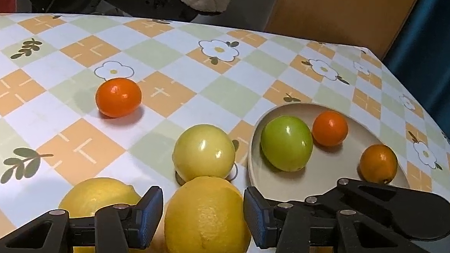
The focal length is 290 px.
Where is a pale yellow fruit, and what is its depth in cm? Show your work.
Pixel: (204, 152)
Endpoints: (172, 155), (235, 149)
Apparent size = sqrt((235 - 172)**2 + (155 - 149)**2) = 63 px
Actual size ~ 4.7 cm
Depth = focal length * actual size / apparent size = 290 * 4.7 / 63 = 21.6 cm
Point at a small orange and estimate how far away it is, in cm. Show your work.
Pixel: (118, 96)
Endpoints: (114, 78), (122, 117)
Apparent size = sqrt((122 - 114)**2 + (117 - 78)**2) = 40 px
Actual size ~ 3.4 cm
Depth = focal length * actual size / apparent size = 290 * 3.4 / 40 = 24.6 cm
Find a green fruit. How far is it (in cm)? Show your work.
Pixel: (287, 142)
Endpoints: (282, 171), (290, 115)
Apparent size = sqrt((290 - 282)**2 + (171 - 115)**2) = 57 px
Actual size ~ 4.7 cm
Depth = focal length * actual size / apparent size = 290 * 4.7 / 57 = 23.9 cm
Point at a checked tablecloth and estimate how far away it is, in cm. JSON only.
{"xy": [15, 95], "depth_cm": 23.8}
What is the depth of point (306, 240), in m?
0.078
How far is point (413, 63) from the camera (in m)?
0.561
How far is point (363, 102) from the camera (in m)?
0.392
